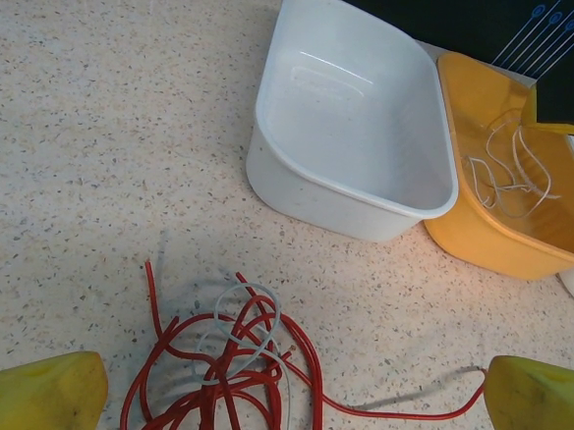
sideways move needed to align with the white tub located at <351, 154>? Right 2.0 inches
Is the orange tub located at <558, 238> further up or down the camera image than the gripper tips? Up
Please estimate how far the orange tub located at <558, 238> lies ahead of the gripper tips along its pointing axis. 10.4 inches
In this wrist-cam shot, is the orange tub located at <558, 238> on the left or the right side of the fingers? Right
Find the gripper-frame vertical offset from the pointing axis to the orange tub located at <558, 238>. Down 3.8 inches
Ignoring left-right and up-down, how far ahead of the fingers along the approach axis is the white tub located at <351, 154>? 11.4 inches
